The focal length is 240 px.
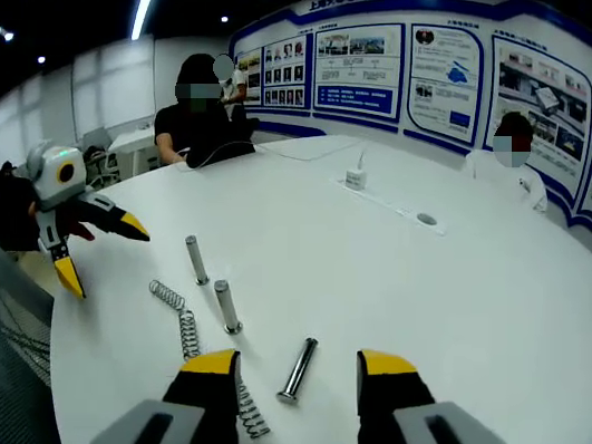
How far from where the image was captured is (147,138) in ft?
5.277

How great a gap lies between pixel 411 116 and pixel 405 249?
2058 mm

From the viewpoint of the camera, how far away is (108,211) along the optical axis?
22.7cm

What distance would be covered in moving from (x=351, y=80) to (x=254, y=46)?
2.197 metres

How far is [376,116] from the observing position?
2.146 metres

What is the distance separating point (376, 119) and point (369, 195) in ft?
6.855

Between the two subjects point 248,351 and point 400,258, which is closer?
point 248,351

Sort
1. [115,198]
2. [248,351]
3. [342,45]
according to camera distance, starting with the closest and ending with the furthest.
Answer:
1. [248,351]
2. [115,198]
3. [342,45]

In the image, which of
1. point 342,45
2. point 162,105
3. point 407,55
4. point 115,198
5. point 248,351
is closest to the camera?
point 248,351

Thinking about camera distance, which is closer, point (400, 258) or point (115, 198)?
point (400, 258)

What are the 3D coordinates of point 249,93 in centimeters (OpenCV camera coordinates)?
(-83.7, -232.9, 372.0)

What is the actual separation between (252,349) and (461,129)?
2146 mm

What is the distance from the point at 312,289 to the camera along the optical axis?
240mm

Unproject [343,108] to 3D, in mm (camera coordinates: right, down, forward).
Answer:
(536, -1300, 2425)

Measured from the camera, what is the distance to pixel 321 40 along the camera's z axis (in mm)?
2212

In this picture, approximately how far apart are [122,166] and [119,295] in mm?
2806

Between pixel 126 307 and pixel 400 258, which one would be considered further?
pixel 400 258

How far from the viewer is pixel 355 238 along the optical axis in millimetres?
326

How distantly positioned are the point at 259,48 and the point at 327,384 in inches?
167.83

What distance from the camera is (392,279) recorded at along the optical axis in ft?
0.828

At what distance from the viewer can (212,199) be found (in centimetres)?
43.4

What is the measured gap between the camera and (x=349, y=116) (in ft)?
7.903

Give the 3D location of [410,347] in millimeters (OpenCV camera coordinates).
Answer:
(105, 112, 173)
